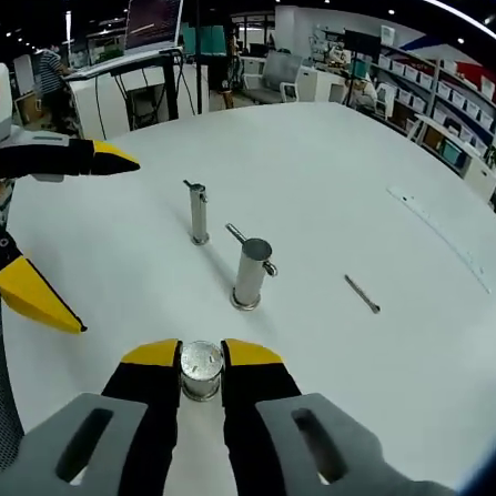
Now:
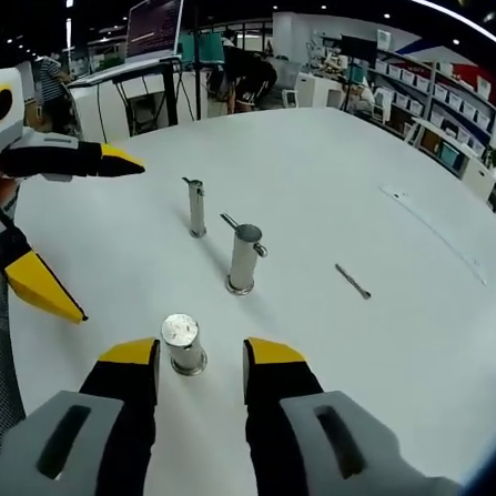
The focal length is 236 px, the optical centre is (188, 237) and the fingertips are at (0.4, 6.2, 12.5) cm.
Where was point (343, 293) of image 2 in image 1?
[351, 307]
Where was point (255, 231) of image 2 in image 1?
[264, 247]
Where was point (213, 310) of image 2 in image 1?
[217, 324]
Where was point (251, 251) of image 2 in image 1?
[259, 269]
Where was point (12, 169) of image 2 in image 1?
[0, 169]
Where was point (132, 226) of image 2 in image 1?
[130, 230]
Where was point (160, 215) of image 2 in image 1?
[159, 218]
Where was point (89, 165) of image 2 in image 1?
[81, 164]
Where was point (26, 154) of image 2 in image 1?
[14, 154]
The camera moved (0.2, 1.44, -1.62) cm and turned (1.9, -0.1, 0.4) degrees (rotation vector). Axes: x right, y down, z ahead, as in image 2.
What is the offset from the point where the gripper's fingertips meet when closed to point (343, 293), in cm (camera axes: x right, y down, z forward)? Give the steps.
Same point in image 1: (351, 307)
Lens distortion: too large to triangulate
Depth ≈ 18.5 cm
Right of the camera ≈ 14.8 cm
Down from the camera ≈ 5.3 cm
From the fingertips = (right, down, depth) − fingertips = (14.8, 5.3, 18.5) − (0.4, 6.2, 12.5) = (14.4, -0.9, 6.0) cm
If I closed now, would that point be between the fingertips? no
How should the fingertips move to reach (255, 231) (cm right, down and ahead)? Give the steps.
Same point in image 1: (264, 247)
Lens distortion: small
Without the rotation = (264, 247) rotated by (-1.9, 0.1, -0.4) degrees = (265, 254)
Parallax in y = 254 − 231 = 23 px
Pixels from centre = 254 − 237 = 17 px
Depth = (focal length × move down − pixels from centre × move ahead) / parallax = (236 × 1.44 − 17 × (-1.62)) / 23 = (339.84 − (-27.54)) / 23 = 367.38 / 23 = 16.0 cm
Right of the camera ≈ 4.7 cm
Down from the camera ≈ -0.5 cm
From the fingertips = (right, down, depth) − fingertips = (4.7, -0.5, 16.0) − (0.4, 6.2, 12.5) = (4.3, -6.7, 3.5) cm
If I closed now, would that point be between the fingertips? no
